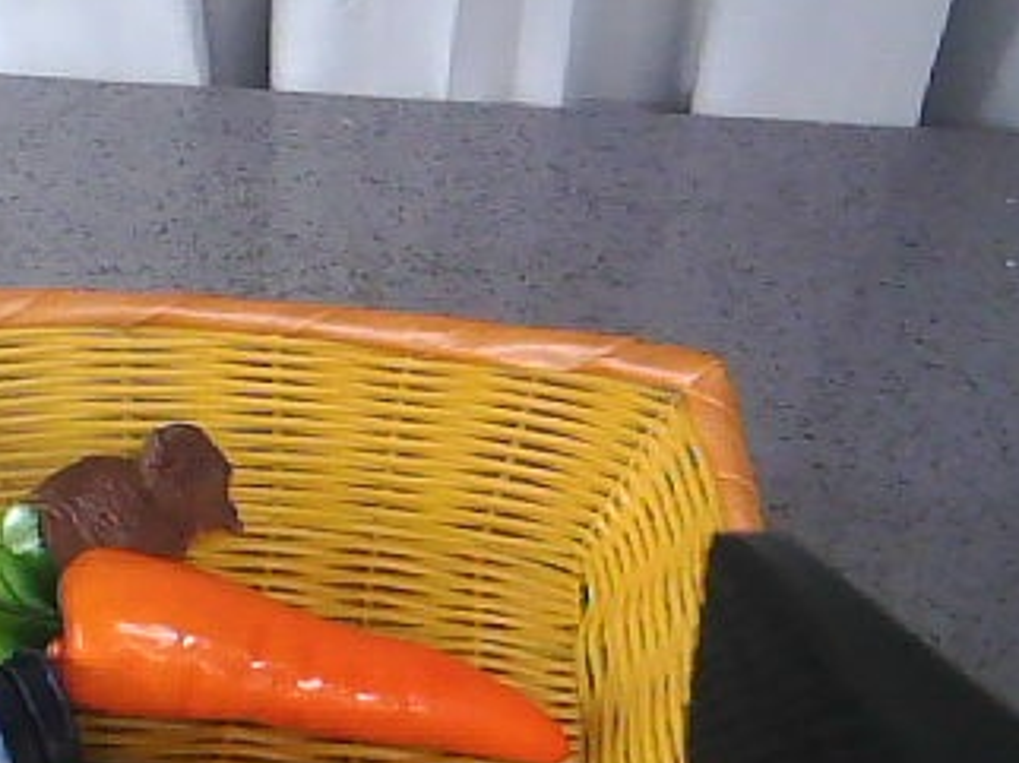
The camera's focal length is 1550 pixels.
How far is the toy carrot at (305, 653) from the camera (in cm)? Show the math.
Actual size ~ 11.1 cm
Opposite edges: (66, 625), (487, 675)
Size in the image = sqrt((487 - 66)**2 + (675 - 625)**2) = 424 px
Depth = focal length * actual size / size in the image = 1550 * 11.1 / 424 = 40.6 cm
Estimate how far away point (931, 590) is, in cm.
47.9
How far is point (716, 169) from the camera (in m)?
0.640
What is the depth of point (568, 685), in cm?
44.1
